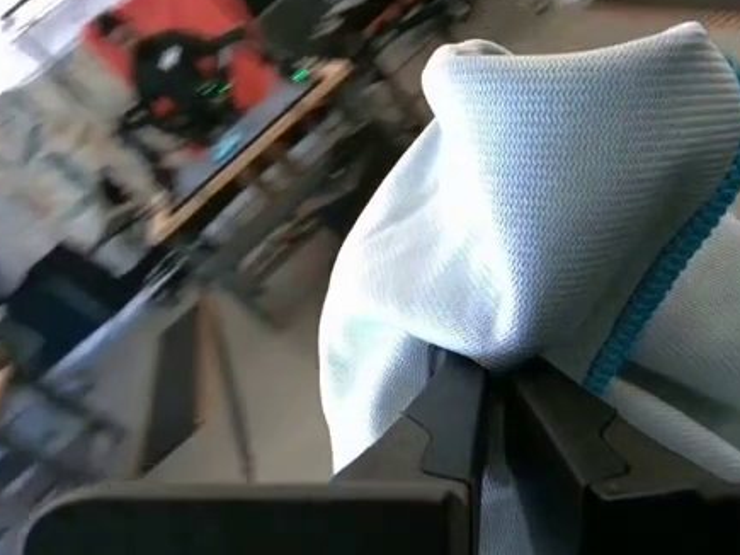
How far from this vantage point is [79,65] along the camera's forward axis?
3555 millimetres

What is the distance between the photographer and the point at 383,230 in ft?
0.358

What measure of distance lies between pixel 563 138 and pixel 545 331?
3.2 centimetres

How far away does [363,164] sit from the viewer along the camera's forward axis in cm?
240.3

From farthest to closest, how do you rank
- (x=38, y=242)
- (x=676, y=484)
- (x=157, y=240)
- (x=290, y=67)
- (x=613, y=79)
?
1. (x=38, y=242)
2. (x=290, y=67)
3. (x=157, y=240)
4. (x=613, y=79)
5. (x=676, y=484)

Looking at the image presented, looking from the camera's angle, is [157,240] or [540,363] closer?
[540,363]

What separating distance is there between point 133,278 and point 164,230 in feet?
6.487

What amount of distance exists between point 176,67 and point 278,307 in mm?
1394

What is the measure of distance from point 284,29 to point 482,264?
3539mm

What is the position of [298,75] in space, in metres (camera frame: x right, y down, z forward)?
(-0.368, -1.071, 2.985)

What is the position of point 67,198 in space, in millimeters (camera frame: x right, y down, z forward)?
(-1972, -523, 3895)

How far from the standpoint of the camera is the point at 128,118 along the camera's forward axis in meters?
3.082

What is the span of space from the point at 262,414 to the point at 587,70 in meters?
2.702

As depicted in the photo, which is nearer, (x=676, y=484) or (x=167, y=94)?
(x=676, y=484)

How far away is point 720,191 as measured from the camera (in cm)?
8.9

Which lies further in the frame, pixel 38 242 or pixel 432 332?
pixel 38 242

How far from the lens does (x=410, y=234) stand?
10.4 cm

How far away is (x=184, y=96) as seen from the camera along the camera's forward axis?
3113 millimetres

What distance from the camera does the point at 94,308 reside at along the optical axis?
14.439ft

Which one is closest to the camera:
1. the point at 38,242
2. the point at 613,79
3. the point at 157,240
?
the point at 613,79

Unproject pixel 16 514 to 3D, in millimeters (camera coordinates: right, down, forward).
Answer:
(-1380, 936, 2366)

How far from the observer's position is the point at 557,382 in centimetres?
8.3

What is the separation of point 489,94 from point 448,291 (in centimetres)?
3.4
